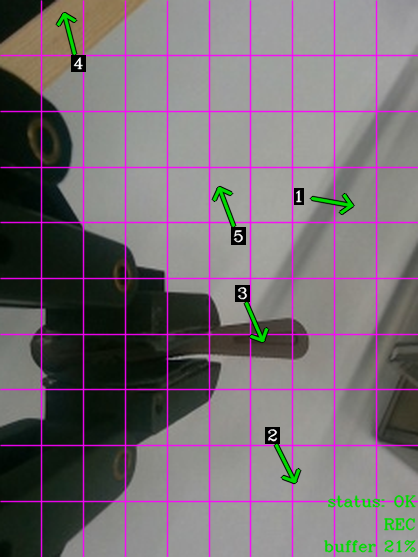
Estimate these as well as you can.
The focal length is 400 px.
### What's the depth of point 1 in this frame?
23.7 centimeters.

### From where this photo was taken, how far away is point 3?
9.5 centimeters.

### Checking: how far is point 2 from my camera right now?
19.0 centimeters.

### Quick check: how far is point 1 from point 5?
8.5 centimeters.

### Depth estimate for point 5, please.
20.5 centimeters.

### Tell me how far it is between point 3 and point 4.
19.0 centimeters.

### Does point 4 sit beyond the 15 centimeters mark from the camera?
Yes.

